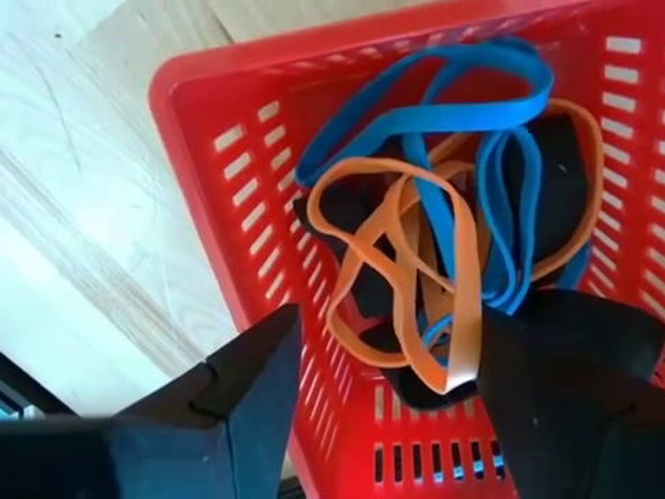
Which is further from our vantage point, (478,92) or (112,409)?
(112,409)

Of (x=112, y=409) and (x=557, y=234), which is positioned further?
(x=112, y=409)

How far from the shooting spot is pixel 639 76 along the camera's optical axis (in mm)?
104

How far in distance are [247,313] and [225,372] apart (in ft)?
0.139

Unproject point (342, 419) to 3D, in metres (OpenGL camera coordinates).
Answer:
(0.004, -0.064, -0.170)

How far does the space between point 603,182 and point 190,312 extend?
15.9 cm

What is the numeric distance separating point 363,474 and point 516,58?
143 mm

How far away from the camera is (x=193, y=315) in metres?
0.192

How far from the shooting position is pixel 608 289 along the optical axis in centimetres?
13.8

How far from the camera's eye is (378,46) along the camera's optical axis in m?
0.086

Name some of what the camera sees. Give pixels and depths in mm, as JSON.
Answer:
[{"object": "red basket", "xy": [219, 153], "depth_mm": 104}]

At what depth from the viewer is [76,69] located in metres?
0.145

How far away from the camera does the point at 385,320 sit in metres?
0.154

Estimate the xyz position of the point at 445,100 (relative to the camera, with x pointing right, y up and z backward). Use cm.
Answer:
(3.3, 4.4, -13.2)

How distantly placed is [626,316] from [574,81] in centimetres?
6.7

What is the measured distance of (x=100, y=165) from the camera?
0.532ft

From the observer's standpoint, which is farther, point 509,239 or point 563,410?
point 509,239

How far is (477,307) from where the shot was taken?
0.103 metres
